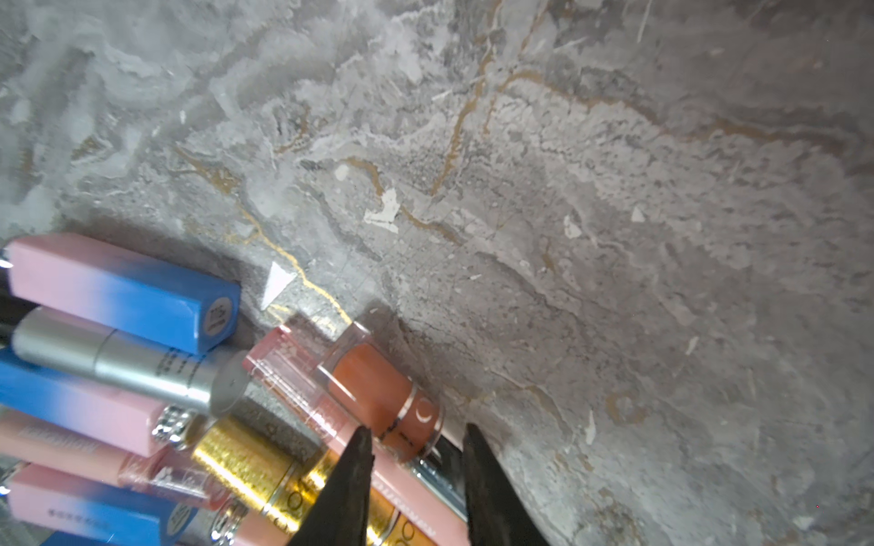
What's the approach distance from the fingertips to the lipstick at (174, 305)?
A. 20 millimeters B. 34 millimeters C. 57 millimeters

A

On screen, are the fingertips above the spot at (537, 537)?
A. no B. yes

B

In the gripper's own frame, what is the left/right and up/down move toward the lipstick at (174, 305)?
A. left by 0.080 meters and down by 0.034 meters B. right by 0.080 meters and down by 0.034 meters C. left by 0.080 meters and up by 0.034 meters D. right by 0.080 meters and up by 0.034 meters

C

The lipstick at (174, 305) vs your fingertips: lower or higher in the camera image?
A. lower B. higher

B

